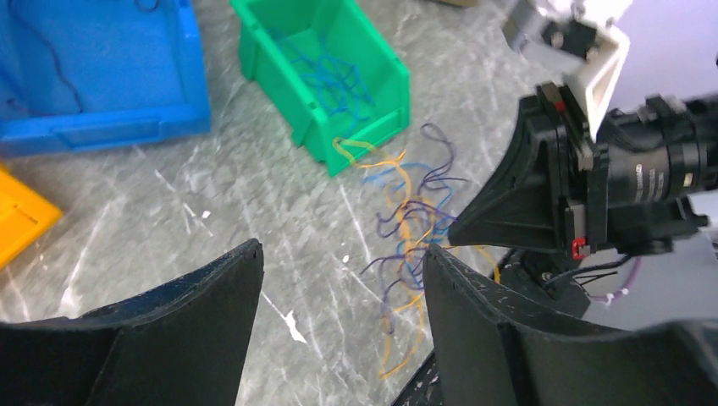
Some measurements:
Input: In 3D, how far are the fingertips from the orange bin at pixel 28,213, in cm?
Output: 25.3 cm in a straight line.
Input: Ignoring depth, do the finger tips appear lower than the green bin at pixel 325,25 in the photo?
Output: Yes.
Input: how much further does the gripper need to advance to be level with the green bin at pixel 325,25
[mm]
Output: Around 341 mm to go.
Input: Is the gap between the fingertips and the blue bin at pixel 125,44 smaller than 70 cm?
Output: yes
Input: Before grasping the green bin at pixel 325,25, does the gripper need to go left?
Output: yes
